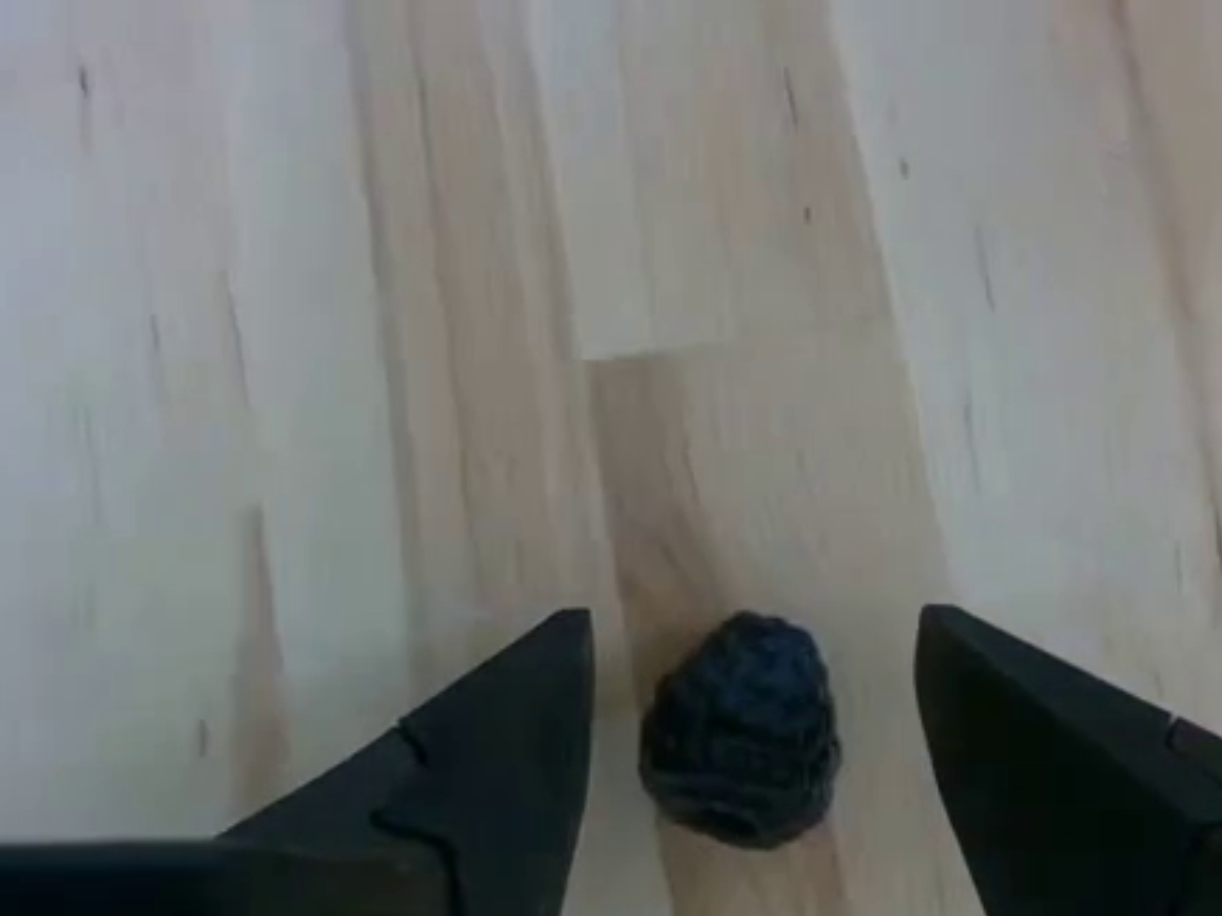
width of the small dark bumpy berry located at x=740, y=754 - 2.2 cm
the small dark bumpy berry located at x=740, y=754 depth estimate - 10.2 cm
